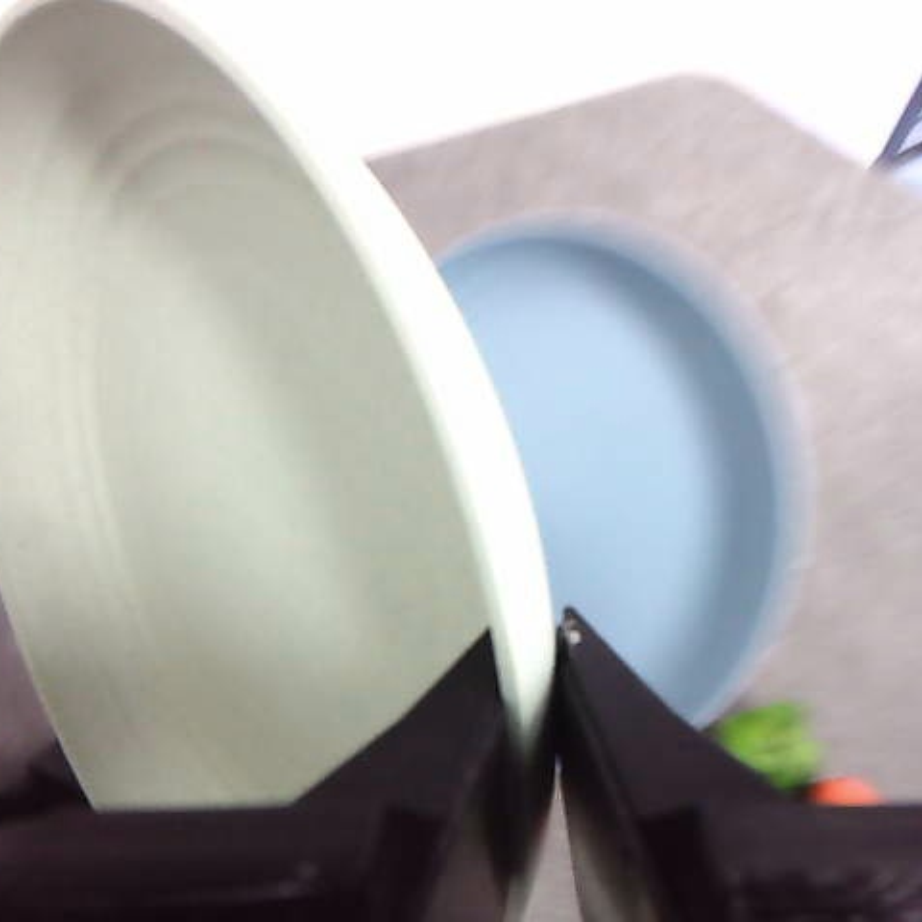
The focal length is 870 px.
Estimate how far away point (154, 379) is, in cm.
19.4
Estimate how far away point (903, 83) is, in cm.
127.9
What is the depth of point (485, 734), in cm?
9.2
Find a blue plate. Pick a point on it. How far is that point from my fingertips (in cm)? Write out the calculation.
Where the fingertips would meet: pixel (538, 638), depth ~ 13.3 cm
Blue plate: pixel (661, 521), depth ~ 31.8 cm
Forward = object depth - fingertip depth = 31.8 - 13.3 = 18.5 cm
Right of the fingertips ~ 4.5 cm
Down from the fingertips ~ -0.5 cm
Straight-line distance = sqrt(forward**2 + right**2 + down**2) = sqrt(18.5**2 + 4.5**2 + (-0.5)**2) = 19.0 cm
